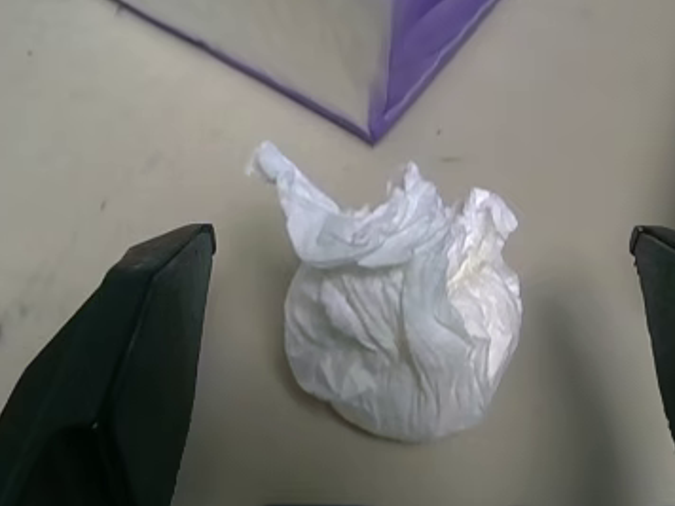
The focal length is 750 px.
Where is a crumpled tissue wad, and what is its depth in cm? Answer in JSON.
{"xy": [406, 313], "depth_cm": 12.0}
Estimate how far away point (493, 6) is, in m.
0.201
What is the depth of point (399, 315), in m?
0.121
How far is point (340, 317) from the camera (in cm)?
12.2
